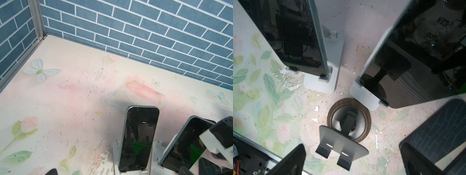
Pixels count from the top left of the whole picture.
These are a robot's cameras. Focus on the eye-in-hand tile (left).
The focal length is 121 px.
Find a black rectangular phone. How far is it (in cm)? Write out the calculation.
Pixel: (140, 138)
Endpoints: (133, 171), (143, 105)
Size in the image = √((143 − 133)² + (171 − 105)²) = 67 px
True size ≈ 14.7 cm
Distance from the camera = focal length × true size ÷ size in the image = 121 × 14.7 ÷ 67 = 26.5 cm
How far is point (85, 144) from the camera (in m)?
0.343
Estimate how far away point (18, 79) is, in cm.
40.2
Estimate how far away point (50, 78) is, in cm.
43.8
